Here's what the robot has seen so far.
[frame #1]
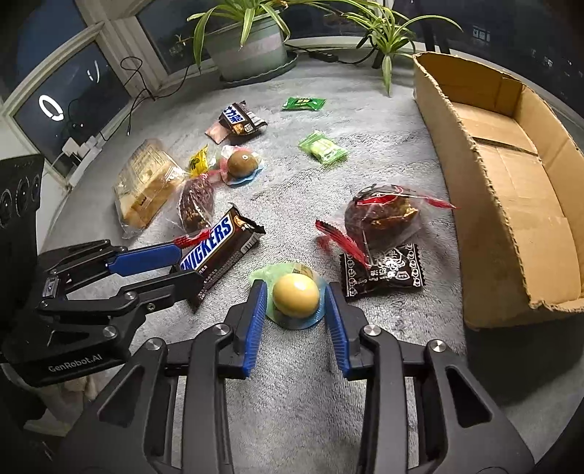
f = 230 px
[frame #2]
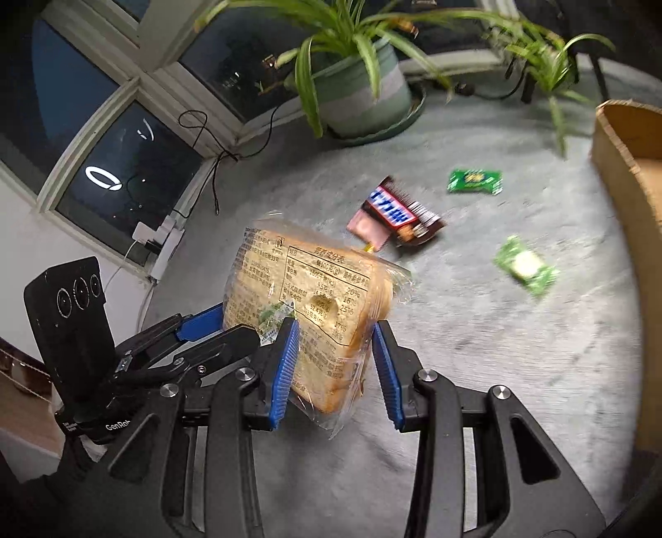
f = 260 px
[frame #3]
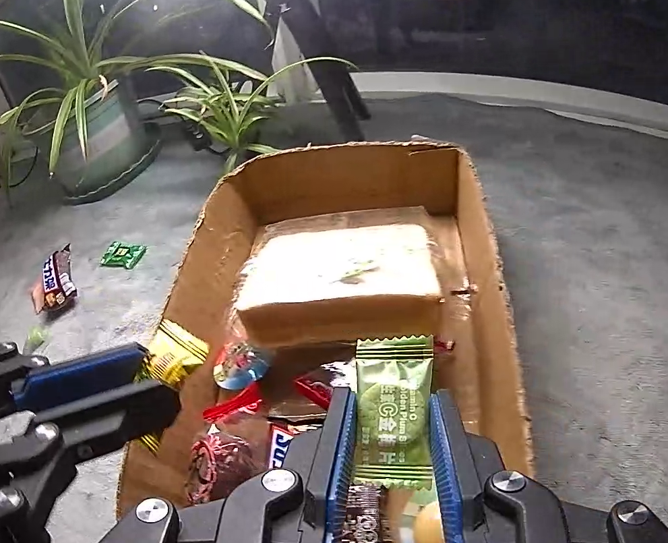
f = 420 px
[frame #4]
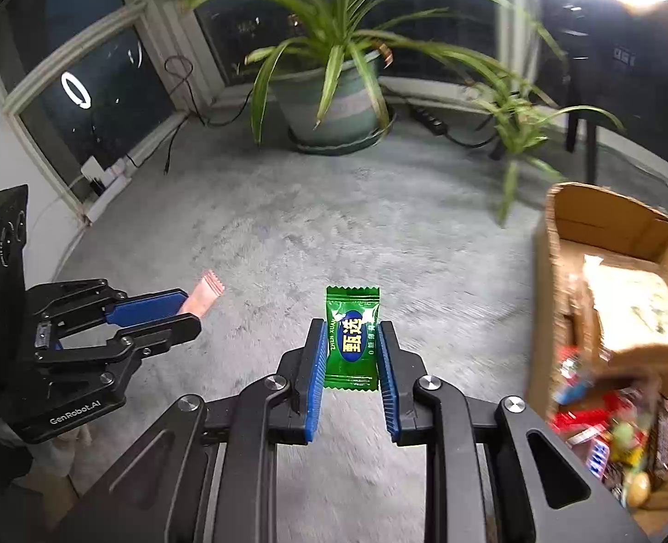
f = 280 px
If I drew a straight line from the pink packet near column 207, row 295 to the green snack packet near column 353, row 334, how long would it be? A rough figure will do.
roughly 0.10 m

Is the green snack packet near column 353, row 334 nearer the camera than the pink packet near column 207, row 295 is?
yep

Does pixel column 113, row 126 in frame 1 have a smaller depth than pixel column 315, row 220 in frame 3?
nope

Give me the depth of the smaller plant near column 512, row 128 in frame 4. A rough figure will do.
roughly 0.19 m

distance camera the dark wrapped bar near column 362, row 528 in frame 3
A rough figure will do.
roughly 0.16 m

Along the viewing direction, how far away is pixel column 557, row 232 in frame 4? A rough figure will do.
roughly 0.19 m

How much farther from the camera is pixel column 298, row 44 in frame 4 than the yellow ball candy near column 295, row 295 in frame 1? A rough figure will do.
0.11 m

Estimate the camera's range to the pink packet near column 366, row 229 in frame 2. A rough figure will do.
roughly 0.24 m

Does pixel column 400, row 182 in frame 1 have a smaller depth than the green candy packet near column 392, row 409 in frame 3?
nope

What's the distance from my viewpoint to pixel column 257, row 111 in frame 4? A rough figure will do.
roughly 0.21 m

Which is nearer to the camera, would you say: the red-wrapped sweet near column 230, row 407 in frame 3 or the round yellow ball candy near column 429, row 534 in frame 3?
the round yellow ball candy

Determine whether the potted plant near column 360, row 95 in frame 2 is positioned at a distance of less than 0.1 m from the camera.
nope

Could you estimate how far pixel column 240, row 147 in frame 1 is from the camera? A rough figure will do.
roughly 0.21 m

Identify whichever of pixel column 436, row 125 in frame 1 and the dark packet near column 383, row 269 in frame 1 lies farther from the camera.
pixel column 436, row 125 in frame 1

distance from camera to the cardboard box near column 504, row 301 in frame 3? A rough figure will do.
roughly 0.18 m

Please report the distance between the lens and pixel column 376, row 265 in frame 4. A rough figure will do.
roughly 0.24 m

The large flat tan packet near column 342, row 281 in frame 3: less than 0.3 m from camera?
yep

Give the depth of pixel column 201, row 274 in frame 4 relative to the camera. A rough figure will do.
roughly 0.28 m

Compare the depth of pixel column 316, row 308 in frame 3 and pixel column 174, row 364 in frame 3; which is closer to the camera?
pixel column 174, row 364 in frame 3

